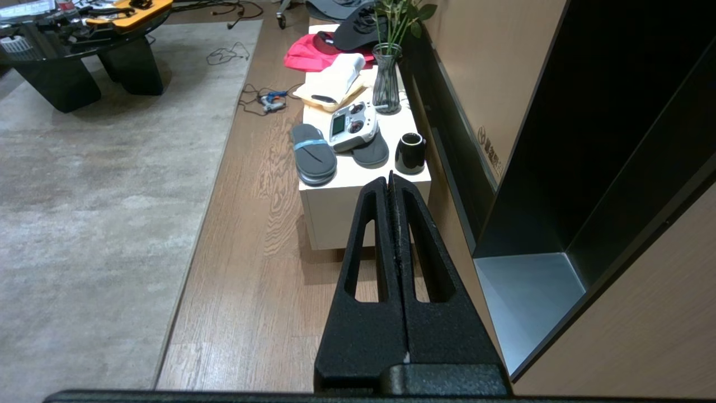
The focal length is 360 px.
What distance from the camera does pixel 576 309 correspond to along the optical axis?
1.510ft

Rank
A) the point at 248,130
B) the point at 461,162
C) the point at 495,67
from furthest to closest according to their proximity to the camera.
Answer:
the point at 248,130, the point at 461,162, the point at 495,67

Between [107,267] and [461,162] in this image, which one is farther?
[107,267]

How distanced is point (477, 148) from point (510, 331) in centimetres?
40.9

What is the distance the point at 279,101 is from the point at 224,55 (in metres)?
0.740

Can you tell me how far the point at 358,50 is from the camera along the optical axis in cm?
147.5

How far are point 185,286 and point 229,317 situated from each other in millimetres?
214

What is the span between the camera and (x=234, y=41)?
2560 mm

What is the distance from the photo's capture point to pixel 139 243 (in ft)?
4.514

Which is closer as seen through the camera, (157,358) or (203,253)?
(157,358)

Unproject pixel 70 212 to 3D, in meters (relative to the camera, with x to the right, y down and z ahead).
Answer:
(-1.191, 0.072, 1.489)

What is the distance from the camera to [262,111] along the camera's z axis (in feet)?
6.441

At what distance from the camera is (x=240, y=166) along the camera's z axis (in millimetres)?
1667

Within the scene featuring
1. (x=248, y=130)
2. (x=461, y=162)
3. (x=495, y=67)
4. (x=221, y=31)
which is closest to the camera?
(x=495, y=67)

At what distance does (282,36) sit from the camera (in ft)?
8.538

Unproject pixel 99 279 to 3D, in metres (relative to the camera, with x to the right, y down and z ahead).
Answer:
(-0.913, 0.299, 1.269)

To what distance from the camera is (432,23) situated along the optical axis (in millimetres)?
1102

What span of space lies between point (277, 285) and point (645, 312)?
1.067 metres

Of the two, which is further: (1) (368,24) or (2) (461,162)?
(1) (368,24)

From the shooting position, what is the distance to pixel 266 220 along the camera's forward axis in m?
1.441

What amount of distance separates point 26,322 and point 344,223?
110.3cm

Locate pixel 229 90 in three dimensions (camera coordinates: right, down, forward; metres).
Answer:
(-0.741, -0.619, 2.114)

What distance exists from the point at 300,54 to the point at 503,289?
1.195 meters
